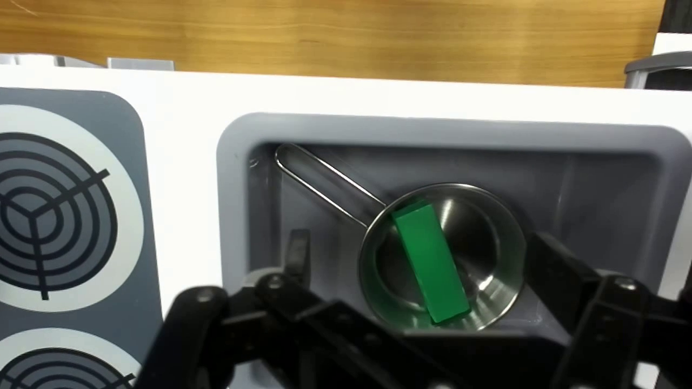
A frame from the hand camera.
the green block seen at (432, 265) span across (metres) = 0.03
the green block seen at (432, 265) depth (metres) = 0.28
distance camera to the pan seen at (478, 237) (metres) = 0.29
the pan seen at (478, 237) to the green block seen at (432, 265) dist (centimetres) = 4
